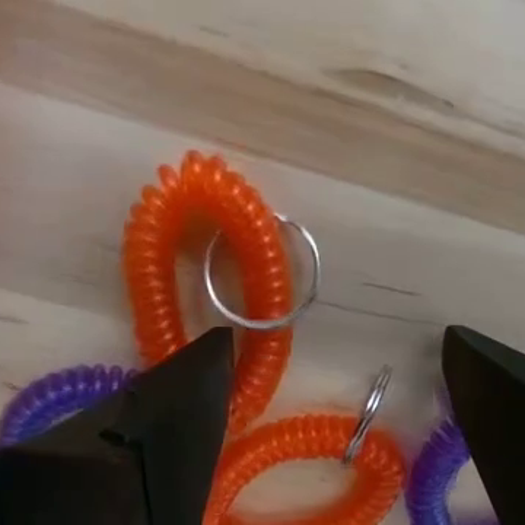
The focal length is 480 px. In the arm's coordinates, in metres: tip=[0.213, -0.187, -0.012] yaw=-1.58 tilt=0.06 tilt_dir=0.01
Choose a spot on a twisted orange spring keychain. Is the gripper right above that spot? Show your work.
Twisted orange spring keychain: pixel (207, 188)
Where the gripper would land: (345, 337)
Offset right in the picture ≈ -0.029 m
Offset up in the picture ≈ 0.037 m
Picture right, in the arm's axes = (cos(yaw), sin(yaw)) = (cos(-1.58), sin(-1.58)) = (-0.009, -1.000)
Picture up, in the arm's axes = (-sin(yaw), cos(yaw)) = (1.000, -0.009)
Move = offset right · picture right + offset up · picture up = -0.029 · (-0.009, -1.000) + 0.037 · (1.000, -0.009) = (0.037, 0.029) m
Target = tip + move = (0.213, -0.187) + (0.037, 0.029) = (0.250, -0.158) m
Distance to move = √(0.037² + 0.029²) = 0.047 m
Lined up (within 0.02 m)? 0.047 ≥ 0.02, so no
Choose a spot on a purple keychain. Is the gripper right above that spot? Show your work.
Purple keychain: pixel (75, 387)
Where the gripper would land: (345, 337)
Offset right in the picture ≈ -0.063 m
Offset up in the picture ≈ -0.010 m
Picture right, in the arm's axes = (cos(yaw), sin(yaw)) = (cos(-1.58), sin(-1.58)) = (-0.009, -1.000)
Picture up, in the arm's axes = (-sin(yaw), cos(yaw)) = (1.000, -0.009)
Move = offset right · picture right + offset up · picture up = -0.063 · (-0.009, -1.000) + (-0.010) · (1.000, -0.009) = (-0.009, 0.063) m
Target = tip + move = (0.213, -0.187) + (-0.009, 0.063) = (0.204, -0.124) m
Distance to move = √((-0.009)² + 0.063²) = 0.064 m
Lined up (within 0.02 m)? 0.064 ≥ 0.02, so no
